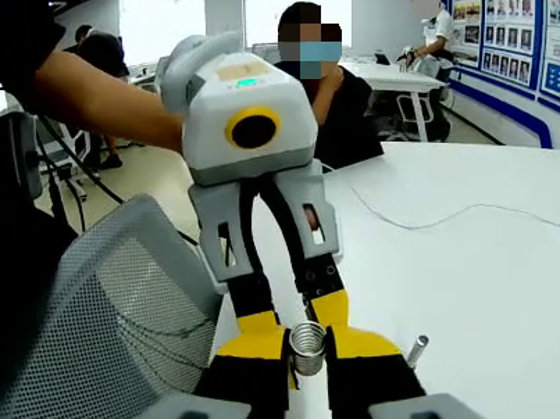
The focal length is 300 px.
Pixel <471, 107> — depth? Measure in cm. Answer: 309.3 cm
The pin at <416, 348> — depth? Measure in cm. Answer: 22.4 cm
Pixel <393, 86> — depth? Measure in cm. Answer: 187.7 cm
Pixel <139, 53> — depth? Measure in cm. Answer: 415.5 cm
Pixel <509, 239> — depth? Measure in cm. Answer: 38.6 cm
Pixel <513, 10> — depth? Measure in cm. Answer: 173.3 cm
